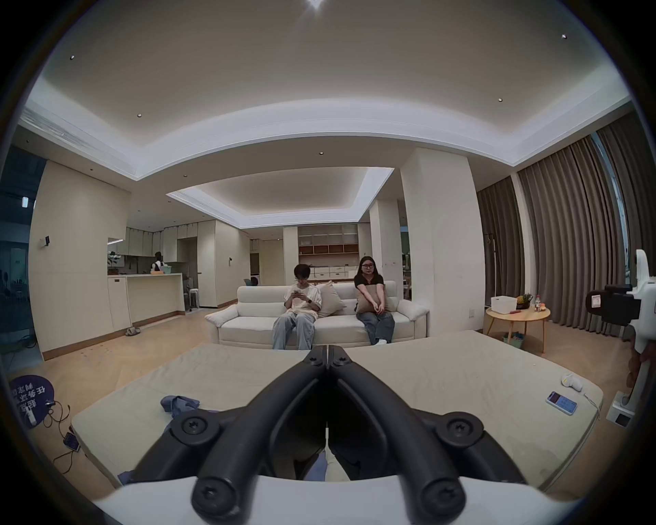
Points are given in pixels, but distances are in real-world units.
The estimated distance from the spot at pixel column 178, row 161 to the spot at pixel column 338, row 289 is 2.75 m.
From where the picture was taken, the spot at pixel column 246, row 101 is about 1.42 m away.
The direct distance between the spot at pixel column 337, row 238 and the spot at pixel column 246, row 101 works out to 4.43 m.
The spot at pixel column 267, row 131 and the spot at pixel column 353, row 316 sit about 2.40 m from each other.
